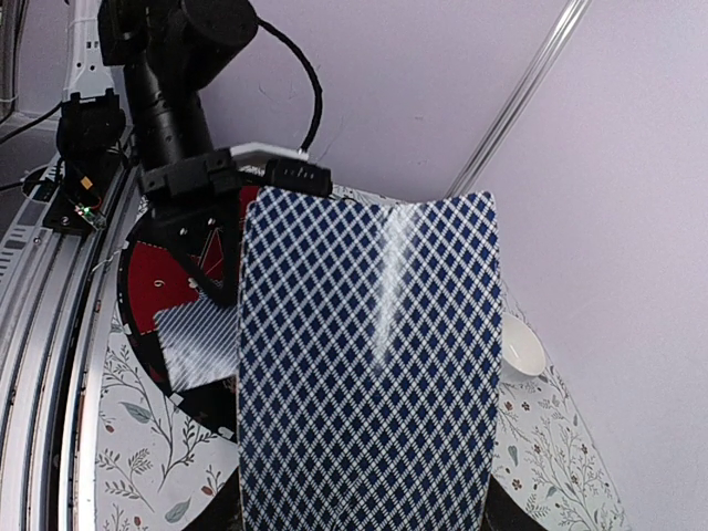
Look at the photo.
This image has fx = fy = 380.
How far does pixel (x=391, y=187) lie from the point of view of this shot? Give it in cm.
87.3 cm
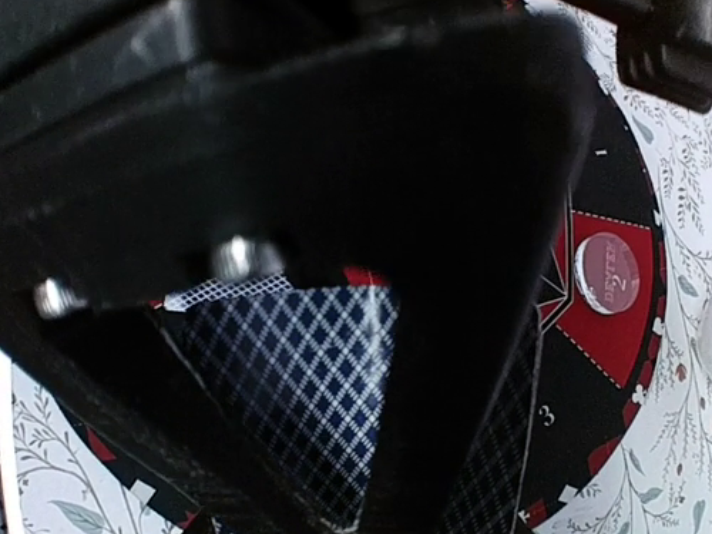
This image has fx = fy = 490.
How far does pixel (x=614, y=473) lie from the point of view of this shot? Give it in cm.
29.4 cm
